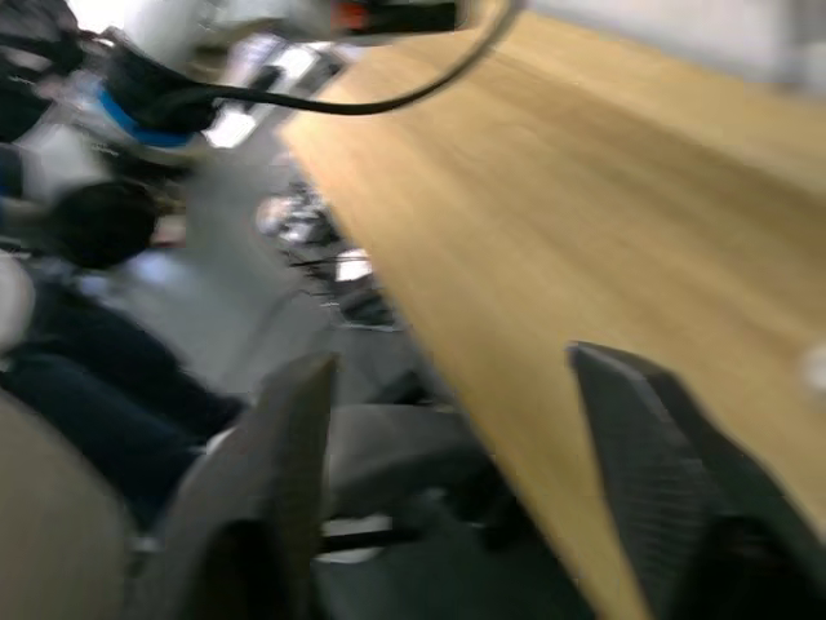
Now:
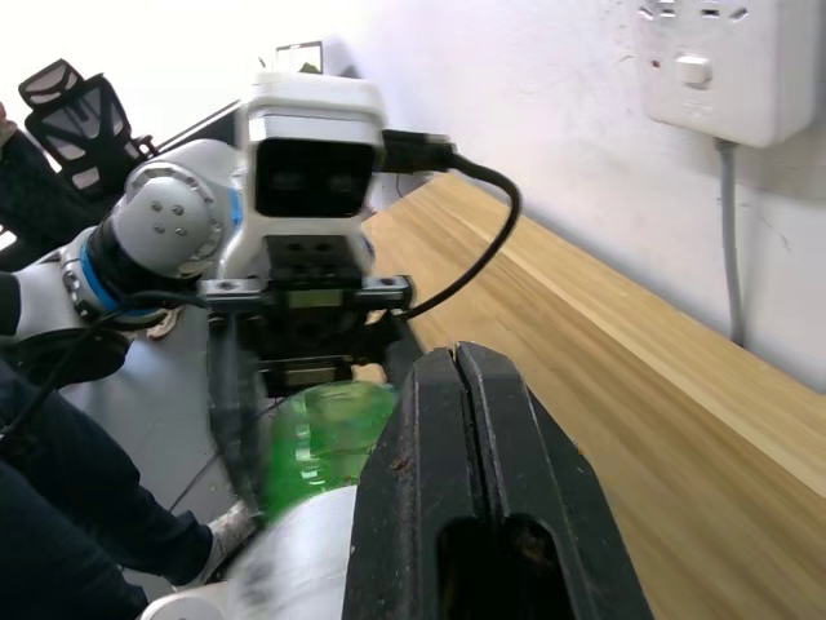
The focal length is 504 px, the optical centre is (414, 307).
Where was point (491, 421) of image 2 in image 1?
on the gripper
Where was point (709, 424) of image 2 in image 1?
[757, 173]
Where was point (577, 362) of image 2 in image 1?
[608, 145]
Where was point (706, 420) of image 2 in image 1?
[754, 170]
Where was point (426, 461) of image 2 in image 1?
on the gripper
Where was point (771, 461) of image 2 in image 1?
out of view
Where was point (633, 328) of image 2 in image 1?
[666, 99]
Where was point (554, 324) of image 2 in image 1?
[579, 115]
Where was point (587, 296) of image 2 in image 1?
[613, 79]
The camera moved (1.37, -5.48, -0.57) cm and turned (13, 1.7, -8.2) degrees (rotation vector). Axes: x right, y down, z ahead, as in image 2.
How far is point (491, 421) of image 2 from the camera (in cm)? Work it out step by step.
In image 1: it moves with the camera, so can't triangulate
Depth by eye ≈ 7.1 cm
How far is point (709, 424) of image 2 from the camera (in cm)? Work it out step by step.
In image 1: (757, 173)
Lens distortion: small
With the camera's turn undone = (757, 173) rotated by (-13, -1.7, 8.2) degrees = (735, 338)
Parallax in y = 338 - 424 = -86 px
Pixels from centre = 338 - 307 = 31 px
Depth = (focal length · move down - pixels from centre · move ahead) / parallax = (504 · (-5.48) - 31 · (-0.57)) / (-86) = (-2761.92 - (-17.67)) / (-86) = -2744.25 / (-86) = 31.9 cm
